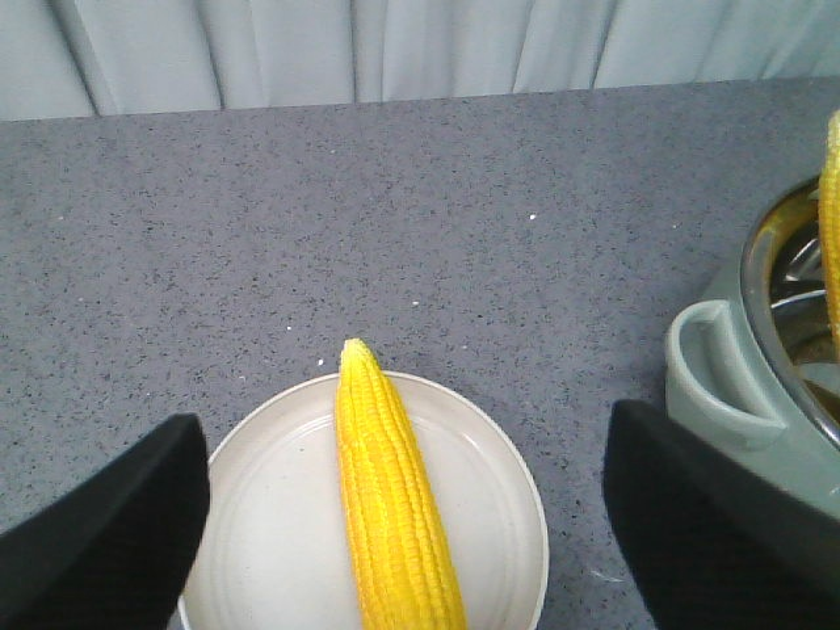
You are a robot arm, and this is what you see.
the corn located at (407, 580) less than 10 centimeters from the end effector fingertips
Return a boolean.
false
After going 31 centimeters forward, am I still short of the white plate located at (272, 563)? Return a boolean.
false
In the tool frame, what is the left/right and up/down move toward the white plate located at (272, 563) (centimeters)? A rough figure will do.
The sideways and vertical offset from the gripper's axis to the white plate located at (272, 563) is 7 centimeters left and 20 centimeters down.
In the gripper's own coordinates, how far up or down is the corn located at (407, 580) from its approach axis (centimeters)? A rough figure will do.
The up/down offset of the corn located at (407, 580) from the tool axis, in the gripper's frame, is 17 centimeters down.
